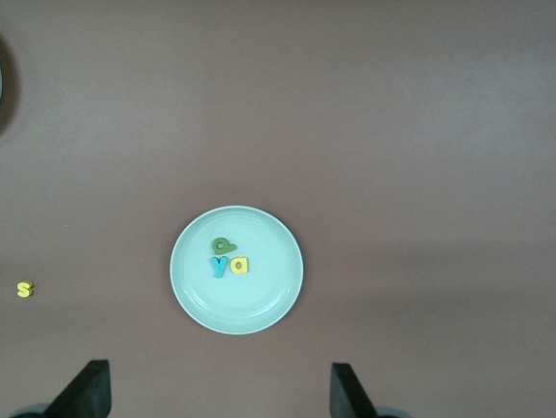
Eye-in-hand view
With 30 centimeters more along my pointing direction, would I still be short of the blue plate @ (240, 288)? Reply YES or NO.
YES.
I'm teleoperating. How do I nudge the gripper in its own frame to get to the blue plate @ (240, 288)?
Right 0.3 centimeters, down 7.3 centimeters, forward 41.6 centimeters.
